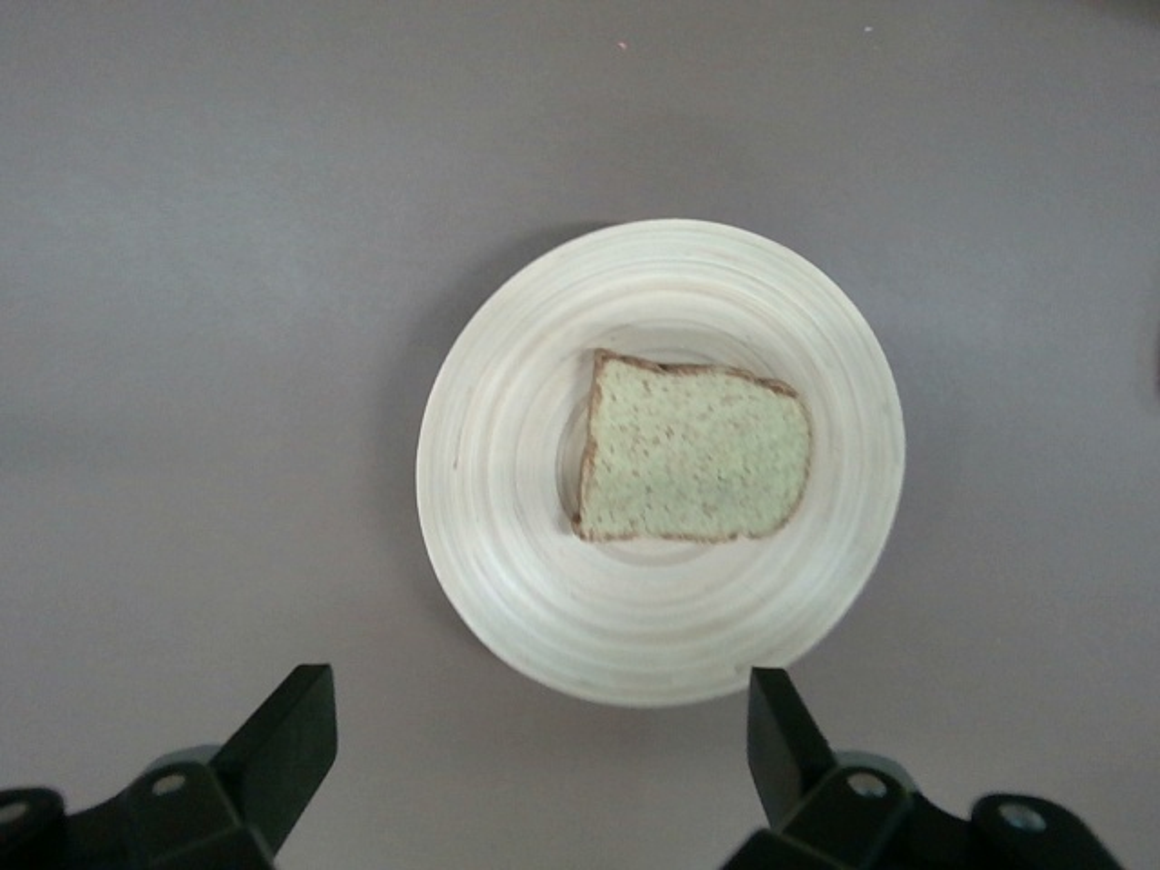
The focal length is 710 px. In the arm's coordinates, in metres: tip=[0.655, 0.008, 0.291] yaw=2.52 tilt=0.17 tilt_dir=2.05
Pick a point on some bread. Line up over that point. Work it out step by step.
Bread: pixel (698, 448)
Where the gripper would land: (500, 473)
Gap right in the image: about 0.122 m
Gap up in the image: about 0.012 m
Image right, in the arm's axes = (cos(yaw), sin(yaw)) = (cos(2.52), sin(2.52)) = (-0.813, 0.582)
Image up, in the arm's axes = (-sin(yaw), cos(yaw)) = (-0.582, -0.813)
Move = gap right * image right + gap up * image up = 0.122 * (-0.813, 0.582) + 0.012 * (-0.582, -0.813) = (-0.106, 0.061) m
Target = tip + move = (0.655, 0.008) + (-0.106, 0.061) = (0.549, 0.069) m
Distance to move = sqrt((-0.106)^2 + 0.061^2) = 0.122 m
Lined up before moving (within 0.02 m)? 0.122 >= 0.02, so no
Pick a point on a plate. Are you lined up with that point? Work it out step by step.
Plate: pixel (629, 624)
Where the gripper would land: (500, 473)
Gap right in the image: about 0.081 m
Gap up in the image: about -0.107 m
Image right, in the arm's axes = (cos(yaw), sin(yaw)) = (cos(2.52), sin(2.52)) = (-0.813, 0.582)
Image up, in the arm's axes = (-sin(yaw), cos(yaw)) = (-0.582, -0.813)
Move = gap right * image right + gap up * image up = 0.081 * (-0.813, 0.582) + (-0.107) * (-0.582, -0.813) = (-0.004, 0.134) m
Target = tip + move = (0.655, 0.008) + (-0.004, 0.134) = (0.651, 0.142) m
Distance to move = sqrt((-0.004)^2 + 0.134^2) = 0.134 m
Lined up (within 0.02 m)? 0.134 >= 0.02, so no
